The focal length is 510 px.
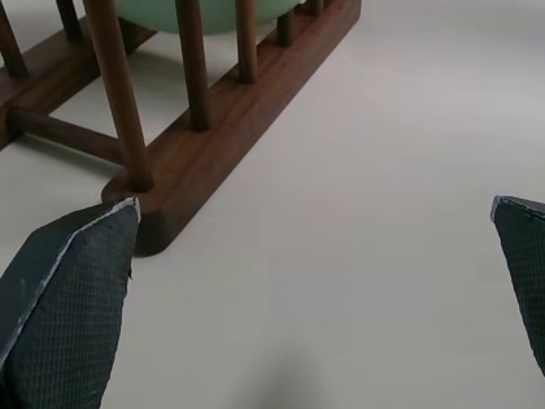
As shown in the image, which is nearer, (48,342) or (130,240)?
(48,342)

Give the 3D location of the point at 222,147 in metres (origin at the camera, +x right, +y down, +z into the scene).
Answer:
(-0.020, -0.023, 0.202)

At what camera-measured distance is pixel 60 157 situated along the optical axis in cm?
23.1

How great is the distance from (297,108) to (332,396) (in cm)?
15.1

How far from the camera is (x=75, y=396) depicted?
2.85 inches

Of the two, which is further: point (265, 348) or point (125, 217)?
point (265, 348)

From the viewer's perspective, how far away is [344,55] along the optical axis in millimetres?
296

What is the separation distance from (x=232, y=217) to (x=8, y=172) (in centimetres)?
10.4

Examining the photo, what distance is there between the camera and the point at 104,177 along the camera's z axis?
0.725 ft

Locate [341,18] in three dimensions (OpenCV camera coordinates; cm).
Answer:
(4.0, -10.7, 28.8)

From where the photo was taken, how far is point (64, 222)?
7.9cm

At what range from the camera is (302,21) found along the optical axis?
10.73 inches

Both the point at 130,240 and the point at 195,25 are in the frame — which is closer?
the point at 130,240

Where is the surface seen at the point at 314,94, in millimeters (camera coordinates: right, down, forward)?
(22, -59, 268)

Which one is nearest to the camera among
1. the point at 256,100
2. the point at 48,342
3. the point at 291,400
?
the point at 48,342

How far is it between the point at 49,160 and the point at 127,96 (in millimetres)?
91

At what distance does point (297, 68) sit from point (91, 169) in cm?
10.9

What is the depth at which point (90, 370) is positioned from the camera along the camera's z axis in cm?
7.7

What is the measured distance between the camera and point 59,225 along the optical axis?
0.08 m

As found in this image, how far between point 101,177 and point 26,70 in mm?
70

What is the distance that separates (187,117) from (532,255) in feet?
0.50

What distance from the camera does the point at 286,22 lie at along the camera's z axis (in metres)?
0.25

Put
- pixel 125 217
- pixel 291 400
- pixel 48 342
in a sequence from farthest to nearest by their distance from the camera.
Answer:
pixel 291 400 → pixel 125 217 → pixel 48 342
